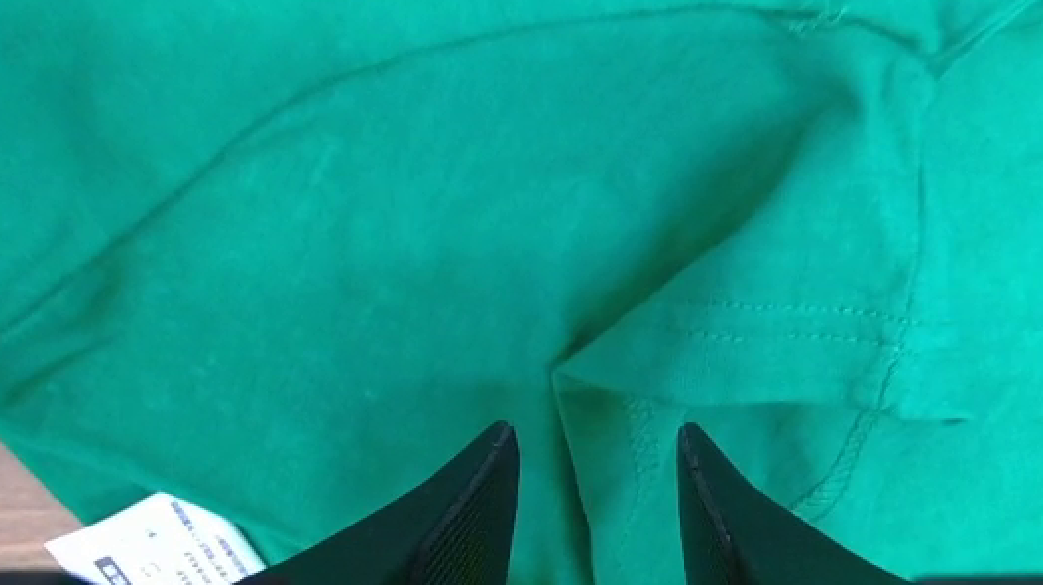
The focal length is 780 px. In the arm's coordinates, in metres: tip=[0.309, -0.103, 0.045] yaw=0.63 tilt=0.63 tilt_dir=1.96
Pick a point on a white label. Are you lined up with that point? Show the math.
White label: pixel (153, 554)
Going straight down, the gripper lands at: (579, 405)
Error right in the image ≈ -0.092 m
Error up in the image ≈ -0.027 m
Image right, in the arm's axes = (cos(yaw), sin(yaw)) = (cos(0.63), sin(0.63)) = (0.808, 0.589)
Image up, in the arm's axes = (-sin(yaw), cos(yaw)) = (-0.589, 0.808)
Move = error right × image right + error up × image up = -0.092 × (0.808, 0.589) + (-0.027) × (-0.589, 0.808) = (-0.058, -0.076) m
New position = tip + move = (0.309, -0.103) + (-0.058, -0.076) = (0.251, -0.179) m
Length of the move = √((-0.058)² + (-0.076)²) = 0.096 m
Lined up (within 0.02 m)? 0.096 ≥ 0.02, so no
